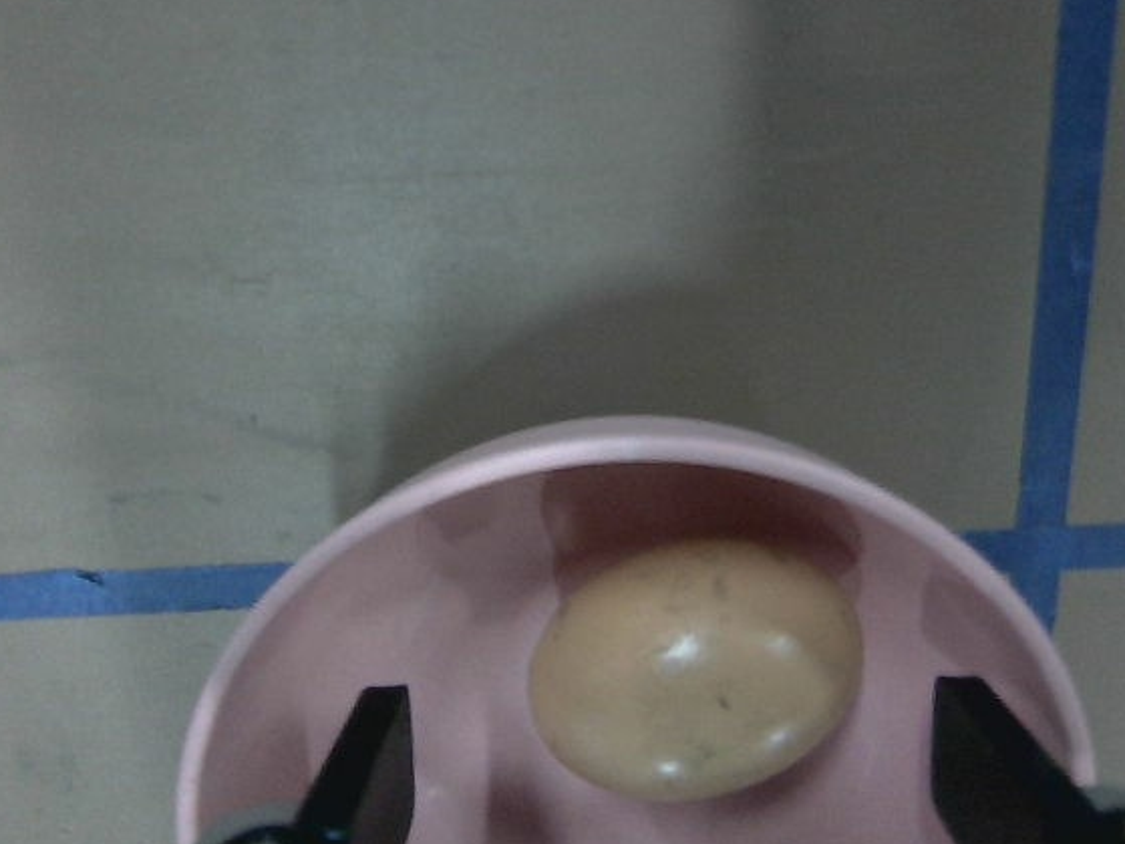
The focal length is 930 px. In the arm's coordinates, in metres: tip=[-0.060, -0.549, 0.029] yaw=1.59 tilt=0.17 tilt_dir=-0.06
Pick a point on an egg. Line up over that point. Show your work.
Egg: pixel (695, 665)
Where the gripper would land: (665, 710)
Error right in the picture: about 0.005 m
Error up in the picture: about 0.008 m
Picture right, in the arm's axes = (cos(yaw), sin(yaw)) = (cos(1.59), sin(1.59)) = (-0.019, 1.000)
Picture up, in the arm's axes = (-sin(yaw), cos(yaw)) = (-1.000, -0.019)
Move = error right * picture right + error up * picture up = 0.005 * (-0.019, 1.000) + 0.008 * (-1.000, -0.019) = (-0.008, 0.005) m
New position = tip + move = (-0.060, -0.549) + (-0.008, 0.005) = (-0.068, -0.544) m
Distance to move = sqrt((-0.008)^2 + 0.005^2) = 0.009 m
Lined up to begin with (within 0.02 m)? 0.009 < 0.02, so yes
